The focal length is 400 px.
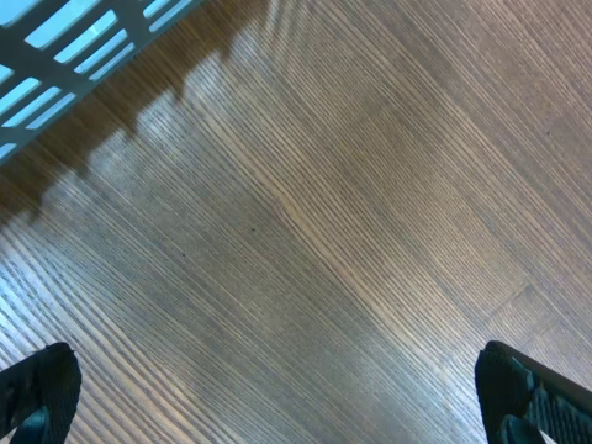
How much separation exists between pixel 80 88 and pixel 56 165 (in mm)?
53

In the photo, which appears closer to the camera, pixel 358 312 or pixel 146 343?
pixel 146 343

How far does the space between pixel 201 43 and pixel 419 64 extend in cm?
13.9

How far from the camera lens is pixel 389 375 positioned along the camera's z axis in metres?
0.277

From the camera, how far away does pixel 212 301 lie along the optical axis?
0.832 feet

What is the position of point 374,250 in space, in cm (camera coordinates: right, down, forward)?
(5.2, 1.9, 26.8)

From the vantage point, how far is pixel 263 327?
26.0cm

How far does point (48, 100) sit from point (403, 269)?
229mm

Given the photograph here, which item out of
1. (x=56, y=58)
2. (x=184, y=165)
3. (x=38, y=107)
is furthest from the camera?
(x=184, y=165)

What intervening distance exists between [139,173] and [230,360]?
13.2 centimetres

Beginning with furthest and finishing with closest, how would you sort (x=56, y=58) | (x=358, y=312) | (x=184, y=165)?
(x=358, y=312) → (x=184, y=165) → (x=56, y=58)

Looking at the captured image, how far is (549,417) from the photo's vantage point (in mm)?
72

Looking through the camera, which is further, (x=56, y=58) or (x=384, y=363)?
(x=384, y=363)

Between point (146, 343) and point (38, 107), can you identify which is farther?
point (146, 343)

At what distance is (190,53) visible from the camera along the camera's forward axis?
239 millimetres

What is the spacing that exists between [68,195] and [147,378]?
0.124m

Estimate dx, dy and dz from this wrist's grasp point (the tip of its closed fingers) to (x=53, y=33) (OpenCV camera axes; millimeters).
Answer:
(-80, -99, 40)

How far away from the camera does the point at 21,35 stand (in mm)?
120

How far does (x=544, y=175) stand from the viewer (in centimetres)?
28.3

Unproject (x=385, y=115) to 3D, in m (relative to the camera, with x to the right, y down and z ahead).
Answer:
(0.058, -0.069, 0.262)

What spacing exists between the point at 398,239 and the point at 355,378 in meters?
0.098

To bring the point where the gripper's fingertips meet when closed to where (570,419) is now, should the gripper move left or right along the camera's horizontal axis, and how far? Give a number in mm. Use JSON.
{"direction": "right", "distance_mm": 50}

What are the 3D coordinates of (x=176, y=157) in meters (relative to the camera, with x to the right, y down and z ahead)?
(-0.073, -0.040, 0.243)

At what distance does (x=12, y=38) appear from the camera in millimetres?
119

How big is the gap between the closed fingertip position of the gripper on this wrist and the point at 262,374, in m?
0.181

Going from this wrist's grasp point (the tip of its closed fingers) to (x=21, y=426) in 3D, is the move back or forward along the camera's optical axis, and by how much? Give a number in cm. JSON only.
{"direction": "back", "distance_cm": 1.9}

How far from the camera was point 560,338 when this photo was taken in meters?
0.296
